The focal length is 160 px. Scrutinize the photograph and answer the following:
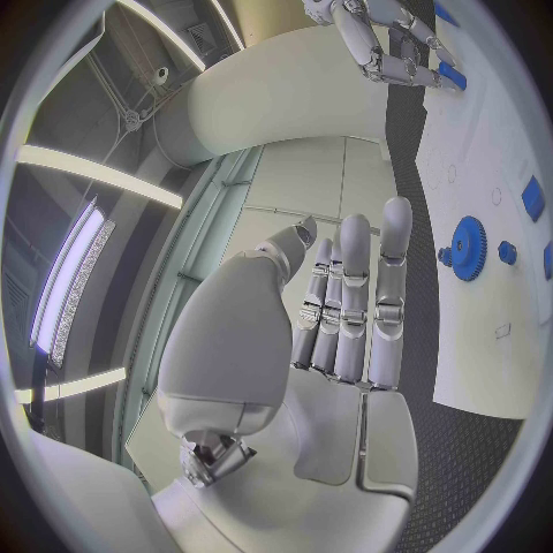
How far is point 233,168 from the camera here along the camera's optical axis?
2.155 metres

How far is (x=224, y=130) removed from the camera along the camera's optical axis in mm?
1241

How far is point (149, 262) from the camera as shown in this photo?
4.092ft

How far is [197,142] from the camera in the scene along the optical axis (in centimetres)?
133.7

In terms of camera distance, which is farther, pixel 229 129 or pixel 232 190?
pixel 232 190

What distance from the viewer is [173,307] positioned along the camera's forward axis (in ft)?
4.885

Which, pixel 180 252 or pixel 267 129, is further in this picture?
pixel 180 252

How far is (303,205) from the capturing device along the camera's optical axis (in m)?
1.267

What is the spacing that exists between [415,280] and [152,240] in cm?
201.1

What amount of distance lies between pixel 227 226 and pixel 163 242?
29.23 inches

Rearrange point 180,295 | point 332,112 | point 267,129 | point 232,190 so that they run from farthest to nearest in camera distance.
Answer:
point 232,190
point 180,295
point 267,129
point 332,112

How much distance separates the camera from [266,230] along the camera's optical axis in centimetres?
129.0

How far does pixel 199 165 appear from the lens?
1.660 metres

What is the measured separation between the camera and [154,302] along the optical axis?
4.208 ft

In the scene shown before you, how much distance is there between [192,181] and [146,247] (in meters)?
0.799

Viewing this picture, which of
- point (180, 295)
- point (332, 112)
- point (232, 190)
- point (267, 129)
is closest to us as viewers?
point (332, 112)

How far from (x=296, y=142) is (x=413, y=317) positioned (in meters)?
1.895

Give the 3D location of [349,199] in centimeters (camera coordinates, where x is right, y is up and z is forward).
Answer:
(58.1, 52.1, 116.7)

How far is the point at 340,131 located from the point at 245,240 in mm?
1128

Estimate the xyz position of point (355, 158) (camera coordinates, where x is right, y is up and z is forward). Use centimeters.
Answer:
(75.6, 95.8, 128.7)

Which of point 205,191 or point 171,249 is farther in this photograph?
point 205,191

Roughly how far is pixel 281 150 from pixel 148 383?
2582mm

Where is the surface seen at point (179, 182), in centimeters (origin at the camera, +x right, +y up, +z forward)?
(-123.9, 94.7, 157.3)
